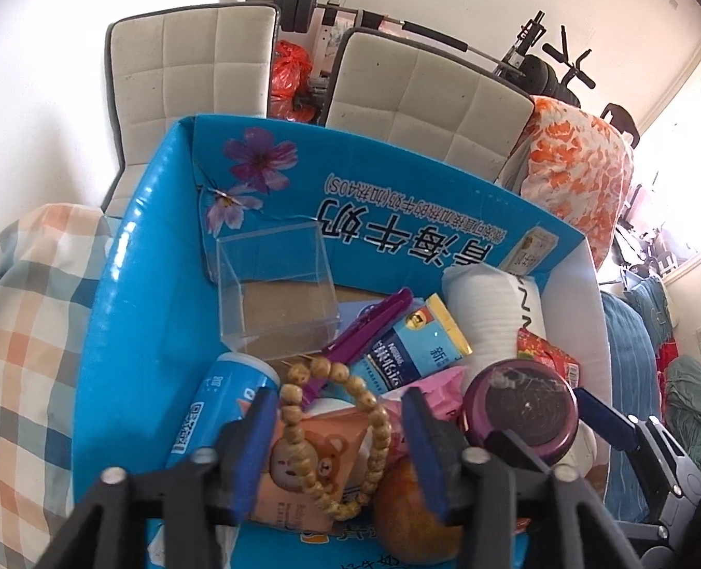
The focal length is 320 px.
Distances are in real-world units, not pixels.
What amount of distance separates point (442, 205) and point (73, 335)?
0.321 meters

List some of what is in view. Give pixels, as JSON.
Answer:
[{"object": "blue carton", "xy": [128, 319]}]

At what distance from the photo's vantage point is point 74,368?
0.616 ft

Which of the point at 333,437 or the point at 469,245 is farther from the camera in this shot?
the point at 469,245

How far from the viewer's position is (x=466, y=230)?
0.777 ft

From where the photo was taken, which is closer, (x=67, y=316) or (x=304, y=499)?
(x=304, y=499)

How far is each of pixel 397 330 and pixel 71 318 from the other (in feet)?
0.920

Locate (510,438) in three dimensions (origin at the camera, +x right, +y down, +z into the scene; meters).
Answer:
(0.055, 0.050, 0.089)

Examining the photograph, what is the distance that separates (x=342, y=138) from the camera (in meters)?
0.185

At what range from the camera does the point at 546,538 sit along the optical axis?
46mm

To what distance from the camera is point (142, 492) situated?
5.6 cm

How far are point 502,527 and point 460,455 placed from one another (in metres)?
0.028

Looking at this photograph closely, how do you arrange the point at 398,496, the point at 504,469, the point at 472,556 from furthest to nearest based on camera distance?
the point at 398,496 > the point at 504,469 > the point at 472,556

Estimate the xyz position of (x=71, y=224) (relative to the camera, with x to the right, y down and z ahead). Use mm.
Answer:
(-281, -69, 229)

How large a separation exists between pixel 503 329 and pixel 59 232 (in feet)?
1.384

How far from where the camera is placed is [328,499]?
13.4 cm

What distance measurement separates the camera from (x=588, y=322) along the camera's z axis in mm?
233

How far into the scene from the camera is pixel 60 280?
20.9 centimetres
